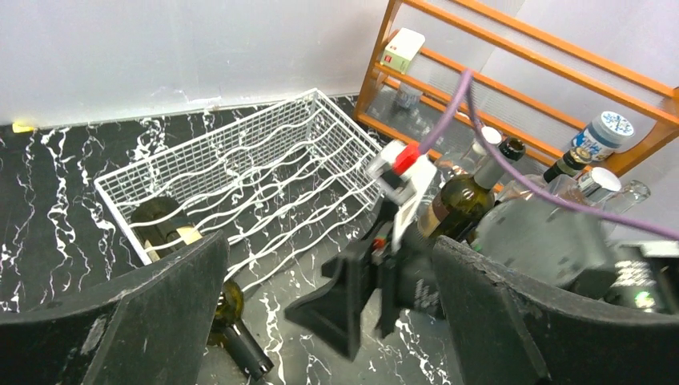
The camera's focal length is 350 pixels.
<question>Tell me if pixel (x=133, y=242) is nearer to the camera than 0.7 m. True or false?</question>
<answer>True</answer>
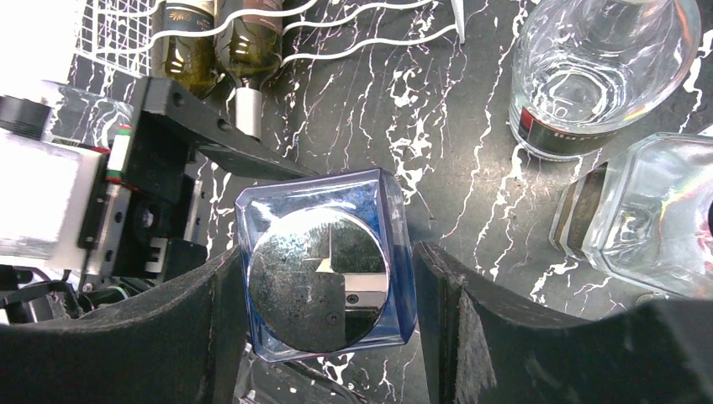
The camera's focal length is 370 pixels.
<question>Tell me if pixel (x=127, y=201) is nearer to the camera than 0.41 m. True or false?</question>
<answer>True</answer>
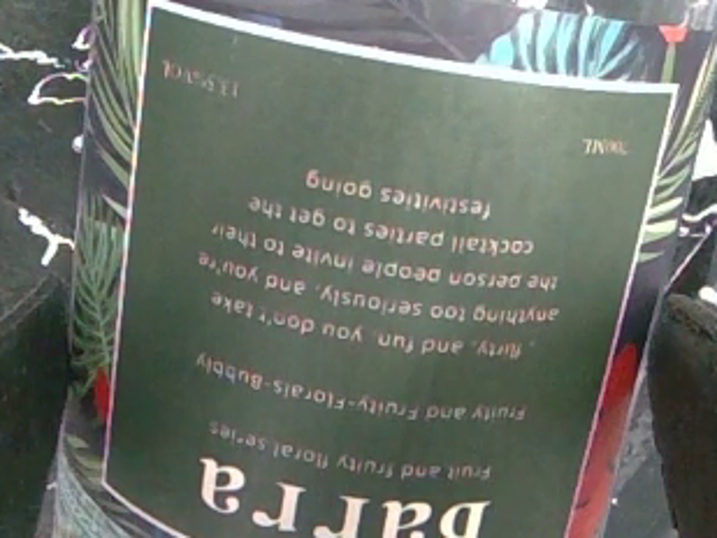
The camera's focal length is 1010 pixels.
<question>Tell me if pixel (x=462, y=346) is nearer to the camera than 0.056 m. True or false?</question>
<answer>False</answer>
